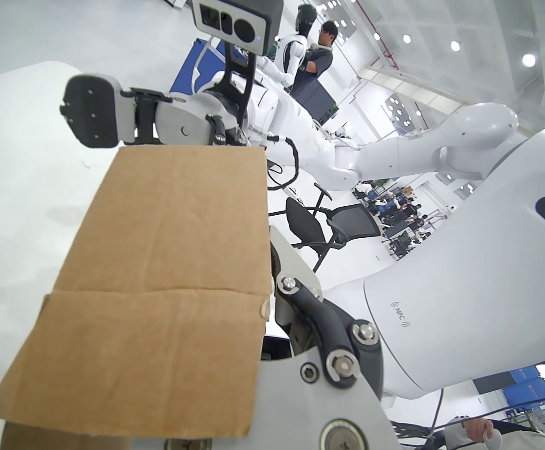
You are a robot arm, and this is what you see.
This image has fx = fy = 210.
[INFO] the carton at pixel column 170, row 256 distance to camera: 6.8 cm
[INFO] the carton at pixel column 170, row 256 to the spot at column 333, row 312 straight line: 6.2 cm
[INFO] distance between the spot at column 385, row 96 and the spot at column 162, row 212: 736.1 cm
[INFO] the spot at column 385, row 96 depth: 545.4 cm
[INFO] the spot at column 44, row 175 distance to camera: 28.7 cm
